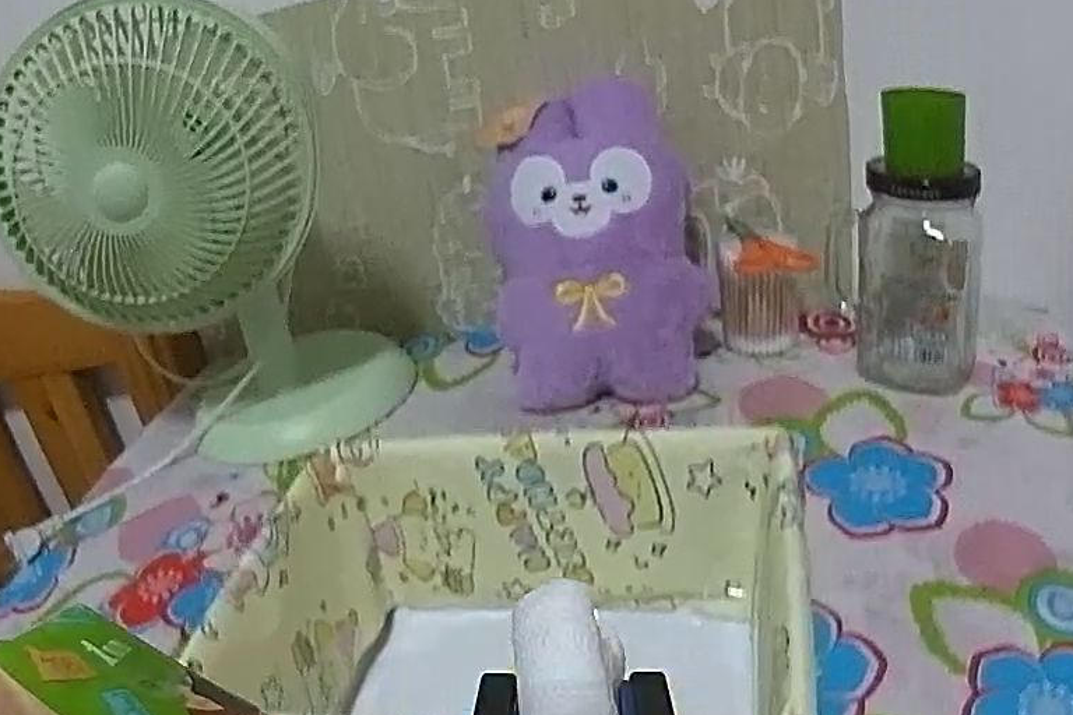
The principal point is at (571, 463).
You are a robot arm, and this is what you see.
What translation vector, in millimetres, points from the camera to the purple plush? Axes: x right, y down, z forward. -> (21, -109, 519)
